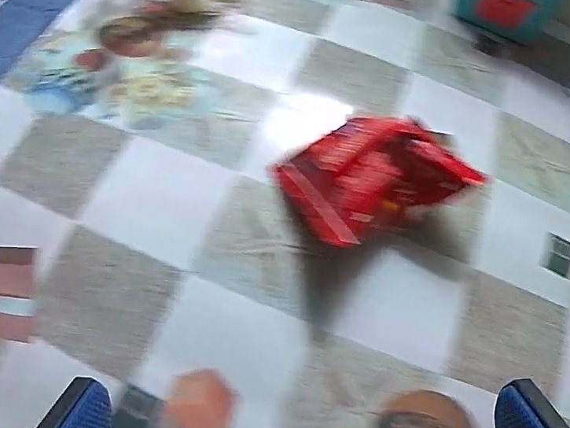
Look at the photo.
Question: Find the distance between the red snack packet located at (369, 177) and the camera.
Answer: Around 21.5 cm.

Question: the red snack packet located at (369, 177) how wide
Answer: Around 5.8 cm.

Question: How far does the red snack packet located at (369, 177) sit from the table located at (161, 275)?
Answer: Around 10.7 cm.

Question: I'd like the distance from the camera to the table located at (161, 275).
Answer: Around 22.3 cm.

